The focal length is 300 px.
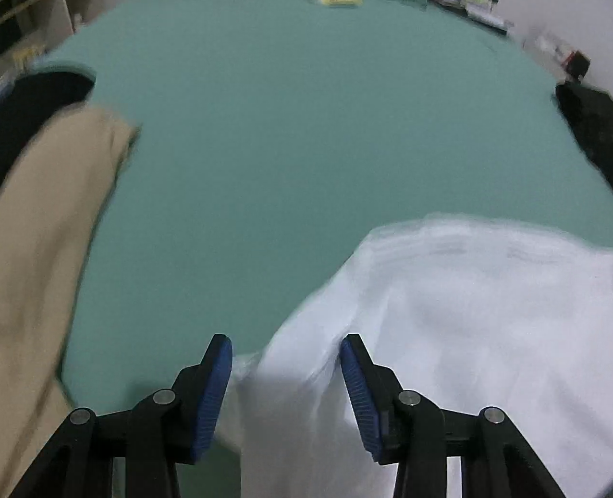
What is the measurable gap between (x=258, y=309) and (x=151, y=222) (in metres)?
0.100

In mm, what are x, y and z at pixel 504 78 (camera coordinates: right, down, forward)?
(446, -381, 471)

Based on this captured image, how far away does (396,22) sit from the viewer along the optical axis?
49.8cm

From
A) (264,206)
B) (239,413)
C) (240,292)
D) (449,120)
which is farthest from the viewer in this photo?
(449,120)

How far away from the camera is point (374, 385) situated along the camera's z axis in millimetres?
86

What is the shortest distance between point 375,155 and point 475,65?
467 mm

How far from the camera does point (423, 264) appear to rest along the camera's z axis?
182 mm

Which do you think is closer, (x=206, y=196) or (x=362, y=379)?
(x=362, y=379)

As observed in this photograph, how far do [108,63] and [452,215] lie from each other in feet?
1.596

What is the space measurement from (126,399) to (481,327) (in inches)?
9.18

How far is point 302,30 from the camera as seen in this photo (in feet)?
1.263

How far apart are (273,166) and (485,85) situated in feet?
1.521

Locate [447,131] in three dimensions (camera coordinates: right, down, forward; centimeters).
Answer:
(16.7, -13.8, 30.1)

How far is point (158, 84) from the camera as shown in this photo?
276mm

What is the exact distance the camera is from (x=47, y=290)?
119 millimetres

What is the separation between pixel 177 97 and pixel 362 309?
0.903 ft

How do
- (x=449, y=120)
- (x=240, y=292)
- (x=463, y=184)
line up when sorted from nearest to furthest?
(x=240, y=292)
(x=463, y=184)
(x=449, y=120)

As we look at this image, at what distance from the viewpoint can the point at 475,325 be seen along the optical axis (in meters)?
0.174

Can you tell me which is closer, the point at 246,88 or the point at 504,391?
the point at 504,391

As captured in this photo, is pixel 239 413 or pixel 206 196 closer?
pixel 239 413

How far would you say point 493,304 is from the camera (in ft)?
0.598

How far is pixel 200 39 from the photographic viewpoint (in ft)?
1.119

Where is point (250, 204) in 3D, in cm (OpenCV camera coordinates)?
(-4.1, -3.3, 21.1)
